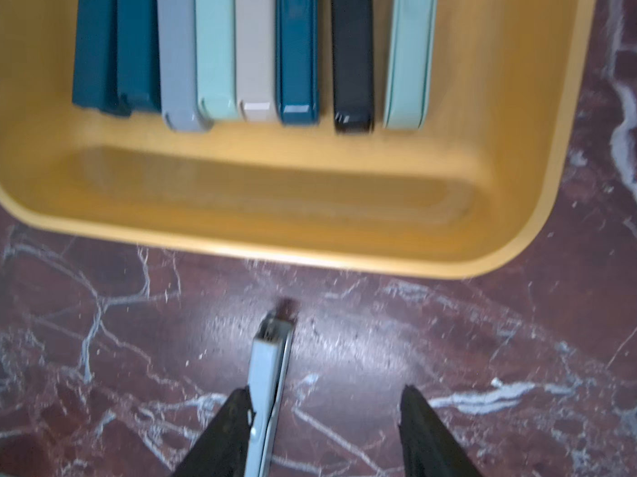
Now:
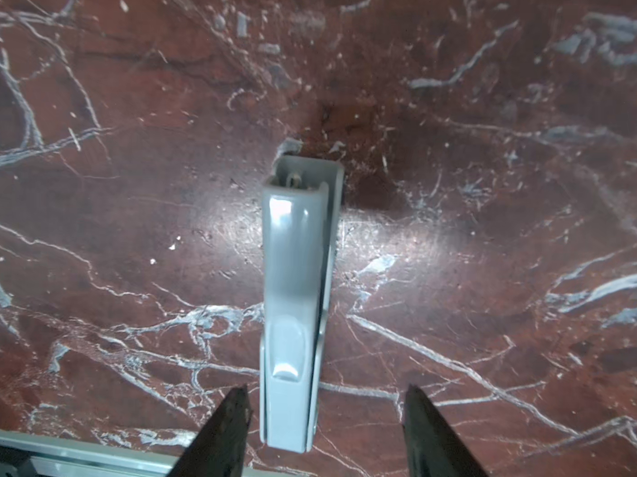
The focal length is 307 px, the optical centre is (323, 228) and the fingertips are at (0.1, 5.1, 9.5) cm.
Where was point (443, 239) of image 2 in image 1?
[342, 368]
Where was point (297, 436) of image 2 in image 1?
out of view
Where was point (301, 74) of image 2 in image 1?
[278, 284]
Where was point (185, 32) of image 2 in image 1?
[231, 261]
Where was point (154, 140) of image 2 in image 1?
[205, 302]
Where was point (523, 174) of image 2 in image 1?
[376, 340]
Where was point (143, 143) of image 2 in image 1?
[200, 302]
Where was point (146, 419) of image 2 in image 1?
out of view
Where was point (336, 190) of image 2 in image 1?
[288, 339]
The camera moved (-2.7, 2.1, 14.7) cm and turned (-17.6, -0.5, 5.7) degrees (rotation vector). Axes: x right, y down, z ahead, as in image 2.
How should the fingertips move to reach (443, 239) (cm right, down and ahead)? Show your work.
In image 1: (342, 368)
Lens distortion: small
With the camera's turn undone = (342, 368) rotated by (17.6, 0.5, -5.7) degrees = (351, 263)
Shift in x = 351 - 443 = -92 px
Pixels from centre = 351 - 323 = 28 px
Depth = (focal length * move right - pixels from centre * move ahead) / shift = (307 * (-2.7) - 28 * 14.7) / (-92) = (-828.9 - 411.6) / (-92) = -1240.5 / (-92) = 13.5 cm
Right of the camera = (x - centre x) * depth / focal length = (443 - 323) * 13.5 / 307 = 5.3 cm
Down from the camera = (y - centre y) * depth / focal length = (239 - 228) * 13.5 / 307 = 0.5 cm
From the fingertips = (right, down, depth) - fingertips = (5.3, 0.5, 13.5) - (0.1, 5.1, 9.5) = (5.2, -4.6, 4.0) cm
Would closing now pinch that exact spot? no
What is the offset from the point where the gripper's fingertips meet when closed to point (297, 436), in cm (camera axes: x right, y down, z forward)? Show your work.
In image 1: out of view, so can't triangulate
Depth by eye: about 14.9 cm
Right of the camera: about -1.3 cm
Down from the camera: about 9.5 cm
From the fingertips = (right, down, depth) - fingertips = (-1.3, 9.5, 14.9) - (0.1, 5.1, 9.5) = (-1.4, 4.4, 5.4) cm
Would closing now pinch that exact spot? no
